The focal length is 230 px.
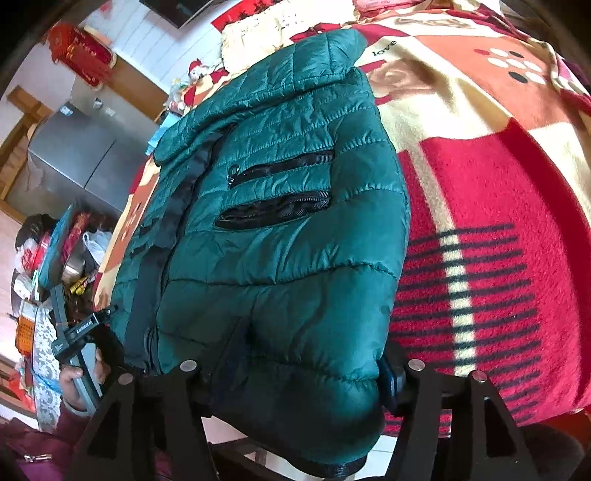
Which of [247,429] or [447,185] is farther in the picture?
[447,185]

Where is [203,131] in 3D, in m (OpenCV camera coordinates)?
(-0.157, -0.219, 0.311)

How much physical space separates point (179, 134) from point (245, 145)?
0.708 feet

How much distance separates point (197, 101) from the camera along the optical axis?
91.2 cm

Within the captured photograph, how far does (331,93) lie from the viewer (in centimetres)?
19.4

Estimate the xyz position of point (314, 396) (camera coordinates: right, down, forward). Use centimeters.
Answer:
(0.7, 5.7, 8.6)

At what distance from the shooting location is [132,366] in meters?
0.178

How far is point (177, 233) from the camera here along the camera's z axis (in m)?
0.231

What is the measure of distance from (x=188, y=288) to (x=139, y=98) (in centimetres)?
206.5

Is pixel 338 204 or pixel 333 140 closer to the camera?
pixel 338 204

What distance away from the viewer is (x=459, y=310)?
94 millimetres

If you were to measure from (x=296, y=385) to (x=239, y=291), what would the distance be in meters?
0.070

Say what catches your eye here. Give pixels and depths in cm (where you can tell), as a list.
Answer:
- blanket (498, 184)
- cluttered table (44, 259)
- grey metal cabinet (74, 158)
- jacket (277, 259): 12.8 cm

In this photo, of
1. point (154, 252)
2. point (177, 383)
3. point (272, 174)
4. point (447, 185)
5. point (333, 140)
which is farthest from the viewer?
point (154, 252)

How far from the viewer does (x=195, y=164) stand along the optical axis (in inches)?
11.47

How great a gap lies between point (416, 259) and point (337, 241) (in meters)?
0.049

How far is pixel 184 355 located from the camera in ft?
0.489

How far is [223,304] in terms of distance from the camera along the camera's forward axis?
0.468 ft
